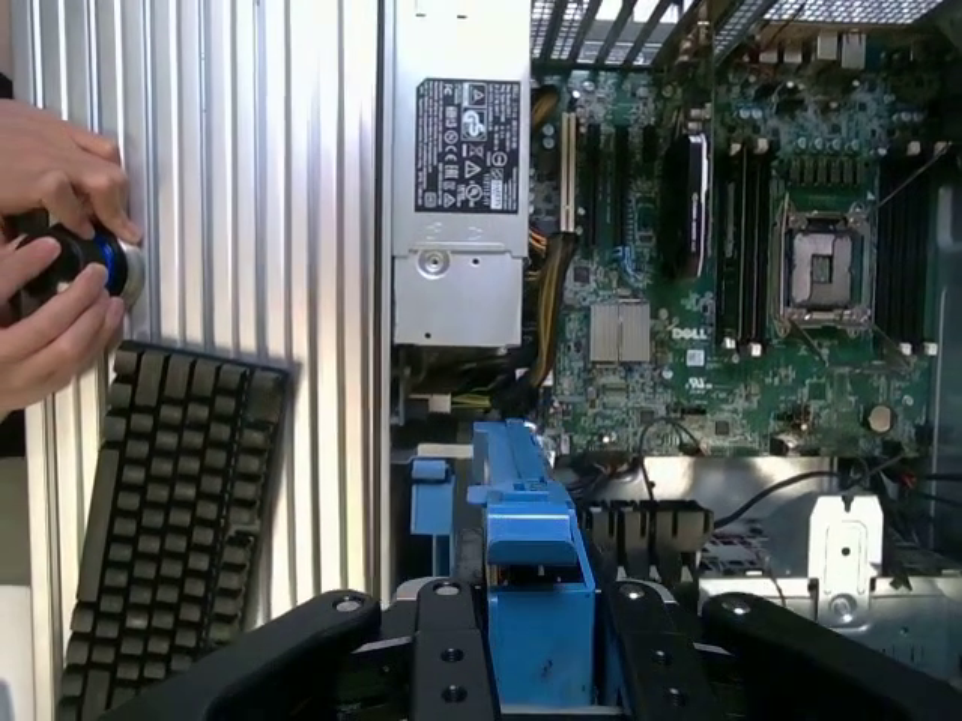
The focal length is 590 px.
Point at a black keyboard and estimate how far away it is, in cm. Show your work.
Pixel: (191, 424)
Endpoints: (87, 528), (255, 561)
Apparent span = sqrt((255 - 87)**2 + (561 - 528)**2) = 171 px
Actual span ~ 12.3 cm
Depth = focal length * actual span / apparent span = 590 * 12.3 / 171 = 42.4 cm
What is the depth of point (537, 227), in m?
0.432
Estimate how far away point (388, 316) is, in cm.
28.7
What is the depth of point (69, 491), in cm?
45.6
